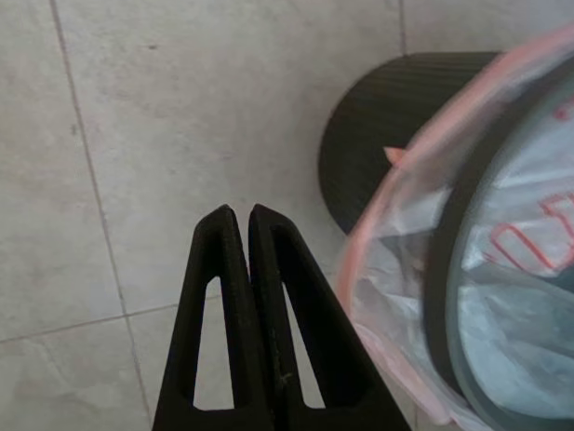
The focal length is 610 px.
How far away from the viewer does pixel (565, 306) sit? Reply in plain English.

Depth: 41.5 centimetres.

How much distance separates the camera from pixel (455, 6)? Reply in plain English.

59.0 centimetres, roughly.

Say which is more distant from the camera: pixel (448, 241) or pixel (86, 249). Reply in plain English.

I'd go with pixel (86, 249).

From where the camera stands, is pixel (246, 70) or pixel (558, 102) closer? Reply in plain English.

Pixel (558, 102) is closer.

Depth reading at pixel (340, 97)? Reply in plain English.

Pixel (340, 97) sits about 58.6 centimetres away.

